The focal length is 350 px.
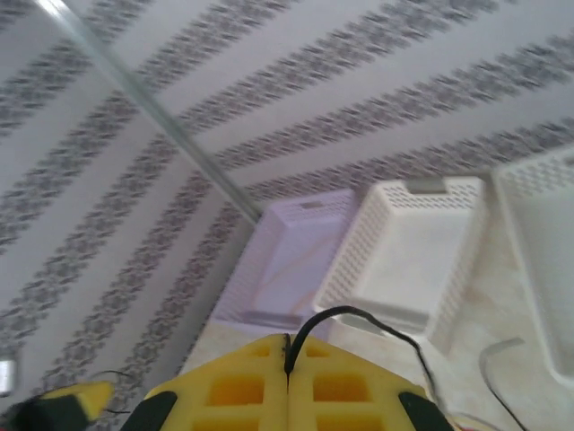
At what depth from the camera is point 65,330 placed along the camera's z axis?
71.8 cm

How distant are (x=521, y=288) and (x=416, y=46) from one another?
1.277ft

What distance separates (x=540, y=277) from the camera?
0.496 m

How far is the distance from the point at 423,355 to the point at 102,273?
669mm

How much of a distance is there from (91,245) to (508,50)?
83.7cm

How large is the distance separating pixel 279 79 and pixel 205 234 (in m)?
0.484

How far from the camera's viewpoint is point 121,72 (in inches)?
32.00

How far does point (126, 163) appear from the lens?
0.829m

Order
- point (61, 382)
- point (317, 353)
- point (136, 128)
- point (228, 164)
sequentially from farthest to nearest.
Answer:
point (228, 164) → point (136, 128) → point (61, 382) → point (317, 353)

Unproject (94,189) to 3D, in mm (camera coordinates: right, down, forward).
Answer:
(-426, -65, 775)

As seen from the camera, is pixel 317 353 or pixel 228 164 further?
pixel 228 164

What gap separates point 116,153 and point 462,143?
28.90 inches

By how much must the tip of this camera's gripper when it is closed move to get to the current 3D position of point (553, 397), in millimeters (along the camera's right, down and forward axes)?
(312, 173, 316)

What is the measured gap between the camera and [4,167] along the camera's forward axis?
0.661 m

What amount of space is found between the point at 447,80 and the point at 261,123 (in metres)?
0.394

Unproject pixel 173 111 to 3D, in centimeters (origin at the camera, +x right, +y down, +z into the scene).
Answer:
(-28.4, -26.8, 87.8)

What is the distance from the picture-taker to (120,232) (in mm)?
812

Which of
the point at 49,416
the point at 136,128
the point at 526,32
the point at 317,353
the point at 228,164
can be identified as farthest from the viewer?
the point at 228,164

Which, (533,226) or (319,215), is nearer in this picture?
(533,226)

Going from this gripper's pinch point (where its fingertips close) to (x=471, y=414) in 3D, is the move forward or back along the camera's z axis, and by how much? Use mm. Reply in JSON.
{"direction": "forward", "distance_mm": 351}

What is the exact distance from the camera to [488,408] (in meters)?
0.438

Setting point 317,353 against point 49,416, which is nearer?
point 317,353

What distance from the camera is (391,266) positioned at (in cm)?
66.3

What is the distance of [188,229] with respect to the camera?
3.091 ft

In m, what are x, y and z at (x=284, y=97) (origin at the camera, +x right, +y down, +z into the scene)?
(-0.005, -0.245, 0.709)

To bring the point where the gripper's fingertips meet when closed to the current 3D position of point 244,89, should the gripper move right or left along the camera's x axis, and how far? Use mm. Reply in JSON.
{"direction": "left", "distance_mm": 90}

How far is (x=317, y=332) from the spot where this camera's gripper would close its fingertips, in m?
0.559
